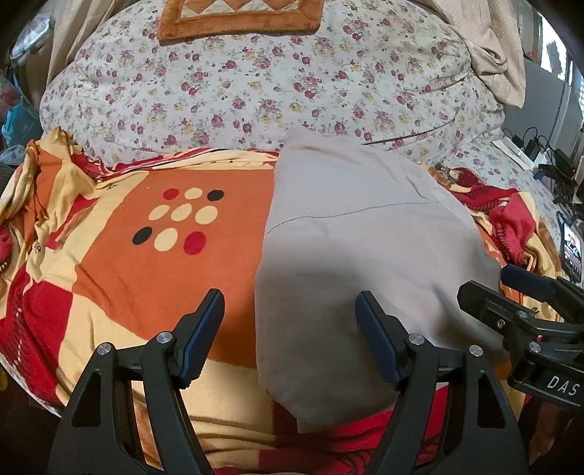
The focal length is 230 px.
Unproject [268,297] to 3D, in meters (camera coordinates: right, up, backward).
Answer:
(-0.013, -0.037, -0.140)

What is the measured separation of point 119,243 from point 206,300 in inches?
8.67

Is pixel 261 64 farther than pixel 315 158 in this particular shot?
Yes

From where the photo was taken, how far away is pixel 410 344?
0.068m

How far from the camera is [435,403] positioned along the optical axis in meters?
0.131

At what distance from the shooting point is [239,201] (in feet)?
1.002

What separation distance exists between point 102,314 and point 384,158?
0.364 m

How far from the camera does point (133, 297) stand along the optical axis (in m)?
0.181

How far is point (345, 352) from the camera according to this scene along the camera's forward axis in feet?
0.351

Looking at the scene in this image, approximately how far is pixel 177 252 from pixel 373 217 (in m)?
0.203

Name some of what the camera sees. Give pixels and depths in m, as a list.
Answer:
- floral duvet (256, 84): 0.399 m

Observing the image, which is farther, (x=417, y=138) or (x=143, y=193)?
(x=417, y=138)

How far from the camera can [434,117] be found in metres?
0.431

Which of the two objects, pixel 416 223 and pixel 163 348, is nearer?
pixel 163 348

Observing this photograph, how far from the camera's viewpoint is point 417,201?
0.644ft

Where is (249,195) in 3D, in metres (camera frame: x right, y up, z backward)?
(-0.057, 0.064, -0.319)

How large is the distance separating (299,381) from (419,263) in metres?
0.122

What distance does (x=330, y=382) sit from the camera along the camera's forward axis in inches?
3.87
